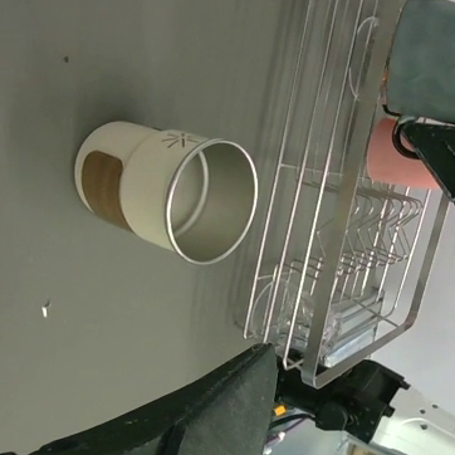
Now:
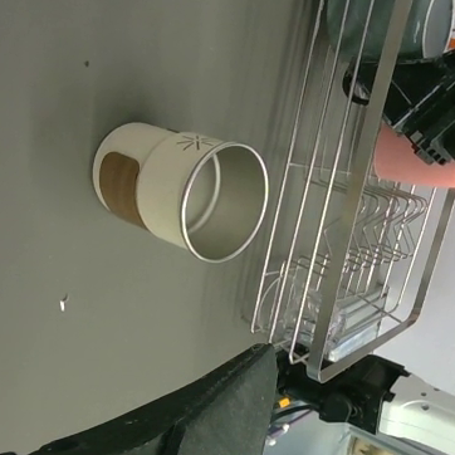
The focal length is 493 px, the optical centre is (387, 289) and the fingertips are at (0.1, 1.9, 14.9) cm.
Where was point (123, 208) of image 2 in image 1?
[107, 209]
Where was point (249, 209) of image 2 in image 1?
[238, 210]
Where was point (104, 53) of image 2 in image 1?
[86, 48]
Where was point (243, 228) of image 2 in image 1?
[232, 229]
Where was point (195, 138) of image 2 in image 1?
[180, 136]
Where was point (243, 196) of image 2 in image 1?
[231, 197]
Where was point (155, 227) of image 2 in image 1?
[139, 228]
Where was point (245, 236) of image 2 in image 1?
[234, 238]
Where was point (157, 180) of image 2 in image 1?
[141, 179]
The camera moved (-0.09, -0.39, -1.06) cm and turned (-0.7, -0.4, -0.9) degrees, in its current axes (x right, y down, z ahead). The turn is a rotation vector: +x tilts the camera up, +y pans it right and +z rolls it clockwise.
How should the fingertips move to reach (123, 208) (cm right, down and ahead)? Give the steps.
Same point in image 1: (107, 209)
Lens distortion: small
Corrected for the turn = (107, 209) rotated by (0.7, 0.4, 0.9) degrees = (112, 199)
Shift in x = 112 − 123 = -11 px
Pixels from centre = 112 − 387 = -275 px
Depth = (focal length × move right − pixels from centre × move ahead) / shift = (493 × (-0.09) − (-275) × (-1.06)) / (-11) = (-44.37 − 291.5) / (-11) = -335.87 / (-11) = 30.5 cm
Right of the camera ≈ -16.5 cm
Down from the camera ≈ -5.1 cm
Offset = (right, down, depth) − fingertips = (-16.5, -5.1, 30.5) − (0.1, 1.9, 14.9) = (-16.6, -7.0, 15.6) cm
Between the fingers? no
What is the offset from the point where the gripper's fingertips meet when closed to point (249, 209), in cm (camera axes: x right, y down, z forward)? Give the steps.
Same point in image 1: (238, 210)
Lens distortion: small
Corrected for the turn = (238, 210) rotated by (0.7, 0.4, 0.9) degrees = (243, 202)
Shift in y = 202 − 209 = -7 px, too small to triangulate
Estimated depth ≈ 34.2 cm
Right of the camera = (x − centre x) × depth / focal length = (249 − 387) × 34.2 / 493 = -9.6 cm
Down from the camera = (y − centre y) × depth / focal length = (209 − 289) × 34.2 / 493 = -5.5 cm
Offset = (right, down, depth) − fingertips = (-9.6, -5.5, 34.2) − (0.1, 1.9, 14.9) = (-9.7, -7.4, 19.3) cm
Between the fingers? no
